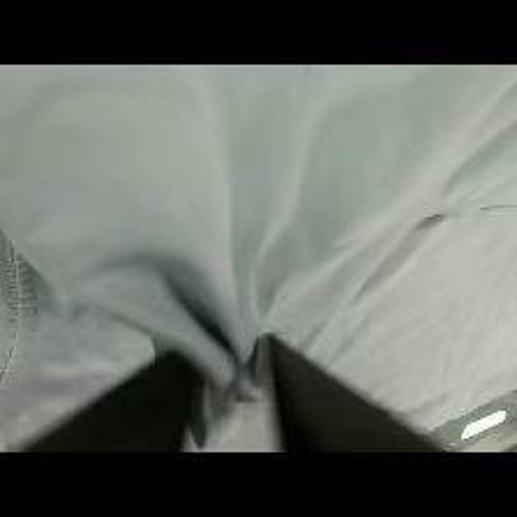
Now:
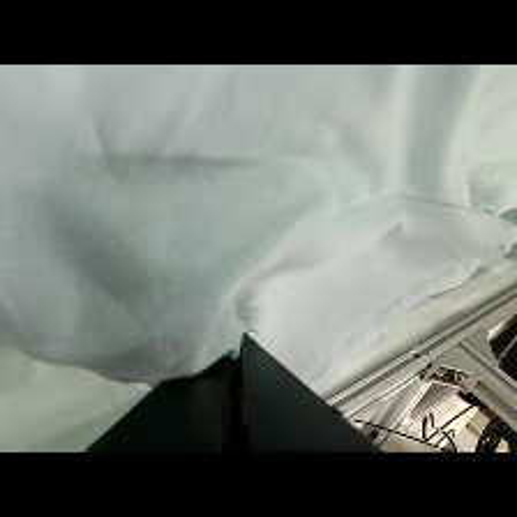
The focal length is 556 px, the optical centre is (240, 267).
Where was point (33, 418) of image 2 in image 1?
out of view
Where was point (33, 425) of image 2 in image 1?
out of view
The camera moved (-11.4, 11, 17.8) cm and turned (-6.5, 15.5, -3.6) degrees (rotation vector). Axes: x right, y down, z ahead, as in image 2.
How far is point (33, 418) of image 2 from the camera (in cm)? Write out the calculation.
Match in image 1: out of view, so can't triangulate
Estimated depth: about 16.6 cm
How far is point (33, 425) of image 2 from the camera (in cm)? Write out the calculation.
Match in image 1: out of view, so can't triangulate
Estimated depth: about 16.8 cm
